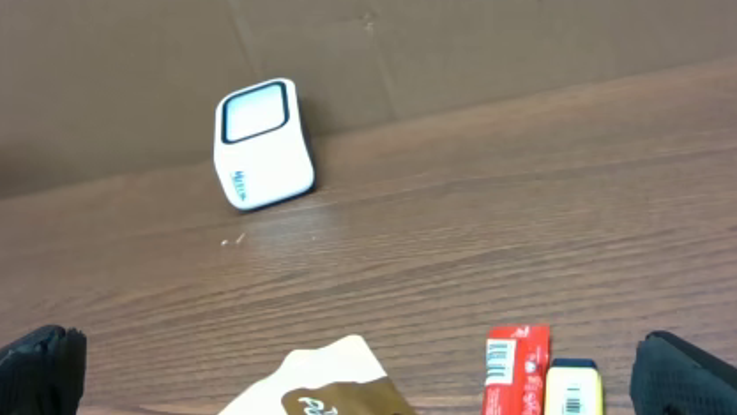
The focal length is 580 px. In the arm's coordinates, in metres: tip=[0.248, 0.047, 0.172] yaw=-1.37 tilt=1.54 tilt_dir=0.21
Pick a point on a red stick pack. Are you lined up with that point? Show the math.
Red stick pack: pixel (513, 394)
Spot straight below the gripper: below the image
Gap right in the image ≈ 0.023 m
Gap up in the image ≈ 0.127 m
Image right, in the arm's axes = (cos(yaw), sin(yaw)) = (cos(-1.37), sin(-1.37)) = (0.199, -0.980)
Image up, in the arm's axes = (-sin(yaw), cos(yaw)) = (0.980, 0.199)
Move = gap right × image right + gap up × image up = 0.023 × (0.199, -0.980) + 0.127 × (0.980, 0.199) = (0.129, 0.003) m
Target = tip + move = (0.248, 0.047) + (0.129, 0.003) = (0.377, 0.050) m
Distance to move = √(0.129² + 0.003²) = 0.129 m
Lined up (within 0.02 m)? 0.129 ≥ 0.02, so no
